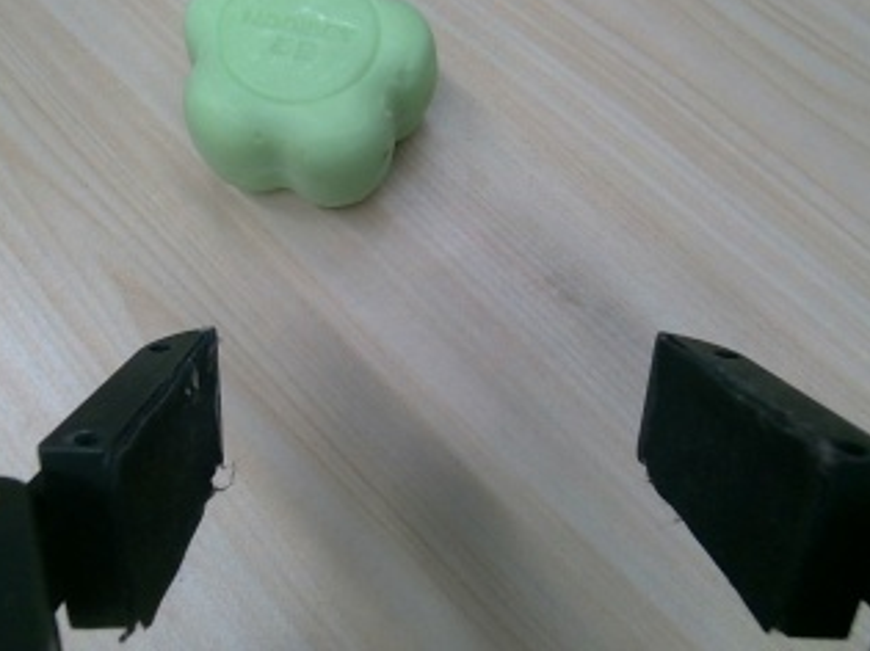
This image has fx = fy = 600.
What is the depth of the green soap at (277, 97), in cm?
14.6
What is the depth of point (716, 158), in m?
0.173
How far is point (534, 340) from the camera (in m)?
0.159
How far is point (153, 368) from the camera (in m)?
0.080
